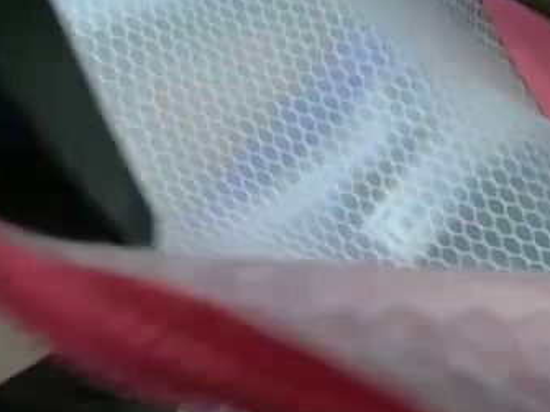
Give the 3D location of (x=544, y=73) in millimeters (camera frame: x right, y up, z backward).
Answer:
(79, 39, -166)

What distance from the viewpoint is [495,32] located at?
0.167m

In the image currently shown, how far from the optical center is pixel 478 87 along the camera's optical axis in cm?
14.9

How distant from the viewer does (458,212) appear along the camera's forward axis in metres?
0.132

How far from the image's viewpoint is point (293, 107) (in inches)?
5.23

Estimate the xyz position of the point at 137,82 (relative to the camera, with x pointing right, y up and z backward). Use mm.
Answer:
(-34, 30, -126)

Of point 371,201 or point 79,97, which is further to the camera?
point 371,201

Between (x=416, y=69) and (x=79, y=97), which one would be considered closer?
(x=79, y=97)

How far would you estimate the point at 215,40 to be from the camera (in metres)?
0.133

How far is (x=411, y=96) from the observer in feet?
0.462

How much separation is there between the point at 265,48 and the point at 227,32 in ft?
0.035

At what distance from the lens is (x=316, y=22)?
0.468 feet

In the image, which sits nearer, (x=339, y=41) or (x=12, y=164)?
(x=12, y=164)

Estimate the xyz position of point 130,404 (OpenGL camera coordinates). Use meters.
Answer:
(-0.017, -0.023, -0.059)

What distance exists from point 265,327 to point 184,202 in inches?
2.75

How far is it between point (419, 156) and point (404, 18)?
4.5cm

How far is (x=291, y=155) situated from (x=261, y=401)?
0.082 meters

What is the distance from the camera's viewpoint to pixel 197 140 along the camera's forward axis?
0.408 ft

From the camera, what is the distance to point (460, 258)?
0.128 metres

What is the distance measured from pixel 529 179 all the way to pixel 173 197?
8.8 centimetres

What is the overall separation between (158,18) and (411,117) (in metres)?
0.069
